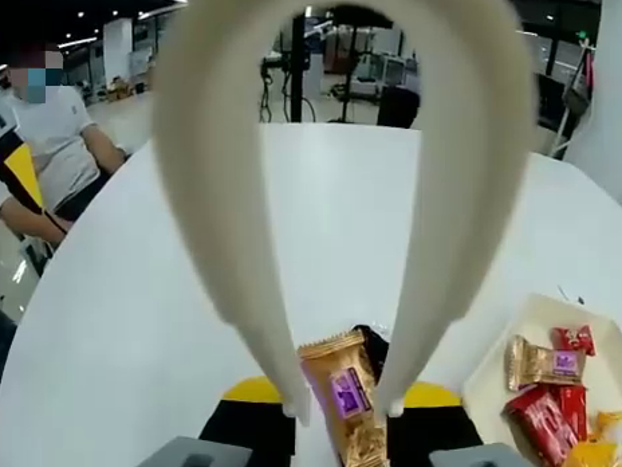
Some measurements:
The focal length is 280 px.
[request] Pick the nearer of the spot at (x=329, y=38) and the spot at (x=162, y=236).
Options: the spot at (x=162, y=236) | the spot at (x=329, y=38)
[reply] the spot at (x=162, y=236)
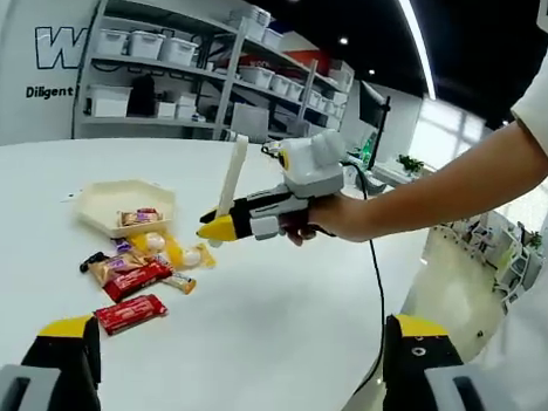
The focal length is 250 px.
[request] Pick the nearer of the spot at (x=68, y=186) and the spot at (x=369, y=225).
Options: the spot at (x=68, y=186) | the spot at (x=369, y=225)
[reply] the spot at (x=369, y=225)
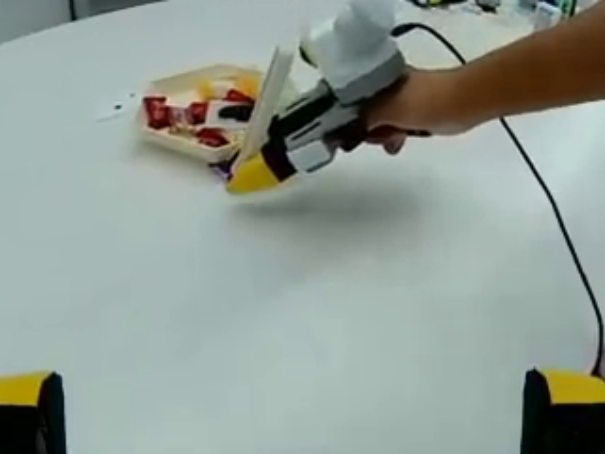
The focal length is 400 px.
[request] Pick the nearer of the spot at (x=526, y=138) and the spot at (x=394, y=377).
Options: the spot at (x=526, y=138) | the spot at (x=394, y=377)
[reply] the spot at (x=394, y=377)
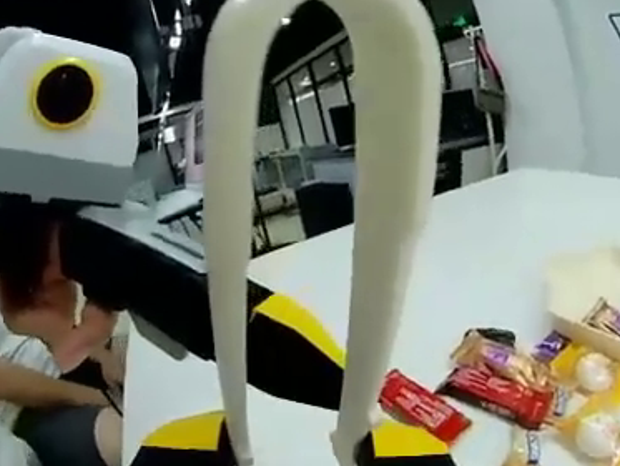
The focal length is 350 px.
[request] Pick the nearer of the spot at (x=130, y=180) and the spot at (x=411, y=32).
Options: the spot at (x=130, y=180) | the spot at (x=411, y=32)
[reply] the spot at (x=411, y=32)
